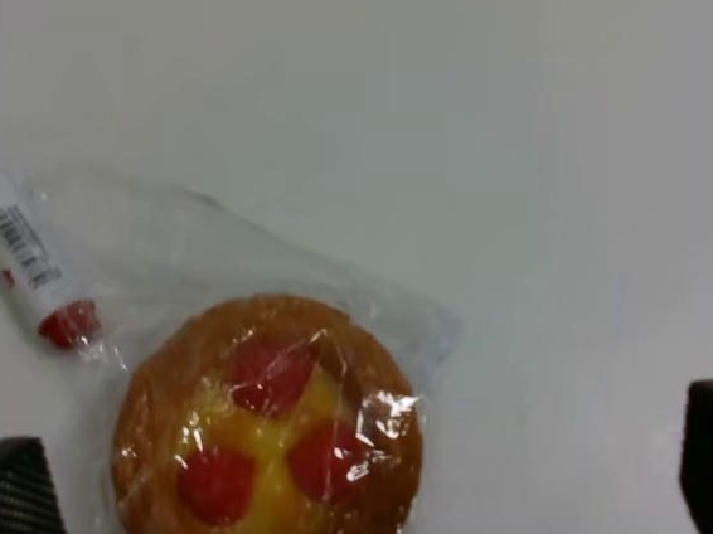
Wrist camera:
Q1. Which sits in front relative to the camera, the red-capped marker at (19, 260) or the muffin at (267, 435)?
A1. muffin

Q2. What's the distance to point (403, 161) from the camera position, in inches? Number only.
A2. 9.0

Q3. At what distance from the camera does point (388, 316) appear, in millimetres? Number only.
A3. 210

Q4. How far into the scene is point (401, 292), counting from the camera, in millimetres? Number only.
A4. 213

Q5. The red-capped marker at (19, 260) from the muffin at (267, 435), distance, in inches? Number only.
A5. 3.3

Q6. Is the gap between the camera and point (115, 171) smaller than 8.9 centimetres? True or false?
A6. false

